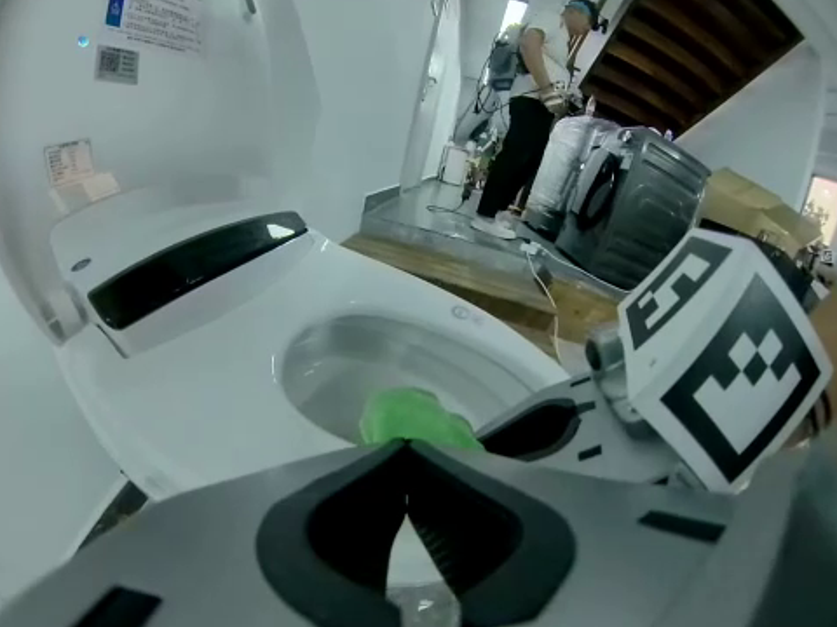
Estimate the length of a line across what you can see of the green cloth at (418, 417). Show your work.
True span ≈ 6.2 cm
Edges: (364, 414), (466, 420)
Span in the image = sqrt((466 - 364)^2 + (420 - 414)^2) = 102 px
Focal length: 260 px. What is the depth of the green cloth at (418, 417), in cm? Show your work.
Depth = focal length * true span / span in the image = 260 * 6.2 / 102 = 15.8 cm
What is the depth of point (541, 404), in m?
0.149
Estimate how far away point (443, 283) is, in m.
1.080
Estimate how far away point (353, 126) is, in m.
0.912
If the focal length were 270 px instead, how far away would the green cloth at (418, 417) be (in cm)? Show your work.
Depth = focal length * true span / span in the image = 270 * 6.2 / 102 = 16.4 cm
